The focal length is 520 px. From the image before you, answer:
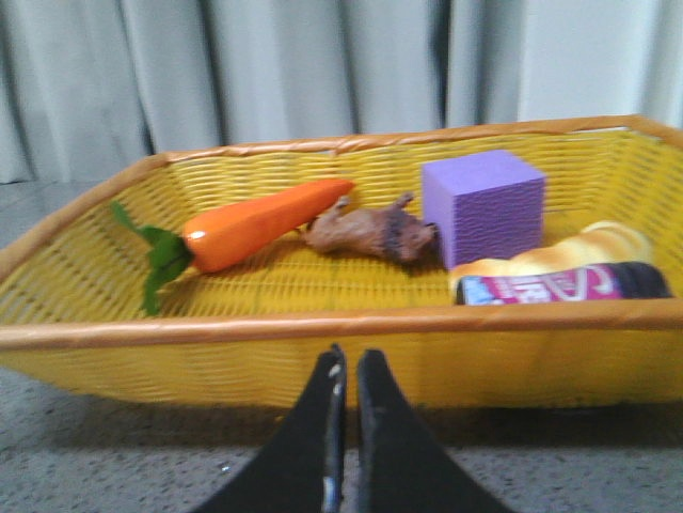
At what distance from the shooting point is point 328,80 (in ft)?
1.927

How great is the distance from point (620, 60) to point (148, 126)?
52.8cm

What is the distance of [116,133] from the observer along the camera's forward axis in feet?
1.984

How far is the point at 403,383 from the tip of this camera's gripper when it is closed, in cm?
10.1

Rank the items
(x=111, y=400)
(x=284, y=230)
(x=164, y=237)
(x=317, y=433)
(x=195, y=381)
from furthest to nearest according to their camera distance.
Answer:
(x=284, y=230) → (x=164, y=237) → (x=111, y=400) → (x=195, y=381) → (x=317, y=433)

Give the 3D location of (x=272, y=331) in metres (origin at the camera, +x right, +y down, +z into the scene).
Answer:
(-0.026, 0.031, 0.185)

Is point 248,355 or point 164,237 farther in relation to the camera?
point 164,237

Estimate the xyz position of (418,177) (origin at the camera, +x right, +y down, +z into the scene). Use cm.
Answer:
(6.0, -5.5, 42.7)

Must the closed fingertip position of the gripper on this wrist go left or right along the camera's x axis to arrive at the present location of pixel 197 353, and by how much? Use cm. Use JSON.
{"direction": "left", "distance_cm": 5.7}

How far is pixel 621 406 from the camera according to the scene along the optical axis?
22.7 centimetres

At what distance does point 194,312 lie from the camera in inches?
12.52

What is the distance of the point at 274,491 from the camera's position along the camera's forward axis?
0.216ft

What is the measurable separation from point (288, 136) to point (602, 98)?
35.4 centimetres

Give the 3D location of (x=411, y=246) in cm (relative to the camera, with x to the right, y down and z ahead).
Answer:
(4.2, 0.1, 33.6)

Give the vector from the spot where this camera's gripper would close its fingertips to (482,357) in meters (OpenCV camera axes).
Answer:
(0.050, 0.009, 0.076)

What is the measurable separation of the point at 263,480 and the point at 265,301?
0.841 ft

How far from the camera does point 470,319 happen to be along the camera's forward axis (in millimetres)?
179

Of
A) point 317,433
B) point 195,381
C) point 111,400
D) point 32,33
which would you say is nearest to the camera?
point 317,433

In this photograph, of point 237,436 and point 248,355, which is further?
point 237,436

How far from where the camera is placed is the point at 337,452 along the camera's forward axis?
78 mm

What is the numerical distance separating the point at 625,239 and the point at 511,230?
67 millimetres

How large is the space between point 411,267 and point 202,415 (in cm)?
16.6

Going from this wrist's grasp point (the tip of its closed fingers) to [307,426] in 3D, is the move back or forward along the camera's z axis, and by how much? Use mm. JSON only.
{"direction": "back", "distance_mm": 35}

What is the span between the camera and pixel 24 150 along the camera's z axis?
64.4 cm

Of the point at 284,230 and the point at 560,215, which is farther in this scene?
the point at 560,215

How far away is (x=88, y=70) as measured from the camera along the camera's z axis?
57.2cm

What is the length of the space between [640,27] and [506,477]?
53.0cm
